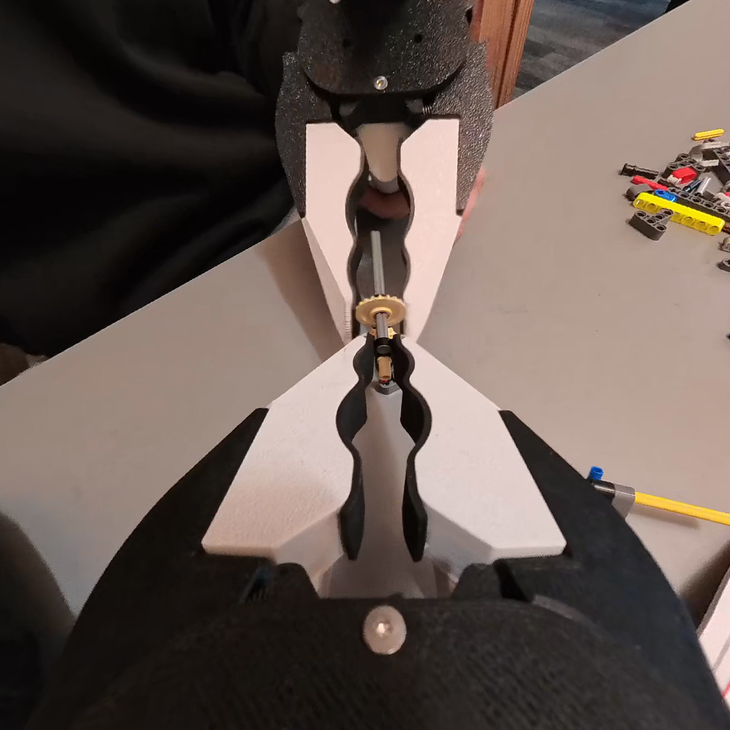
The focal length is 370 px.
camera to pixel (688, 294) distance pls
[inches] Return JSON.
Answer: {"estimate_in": 8.4}
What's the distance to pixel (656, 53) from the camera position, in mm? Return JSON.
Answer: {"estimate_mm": 371}
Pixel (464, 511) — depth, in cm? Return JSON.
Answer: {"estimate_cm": 6.8}
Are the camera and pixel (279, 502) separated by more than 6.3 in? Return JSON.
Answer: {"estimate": false}
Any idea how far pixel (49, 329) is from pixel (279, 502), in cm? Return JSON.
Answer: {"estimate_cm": 28.6}
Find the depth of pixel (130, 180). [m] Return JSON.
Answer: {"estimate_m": 0.252}
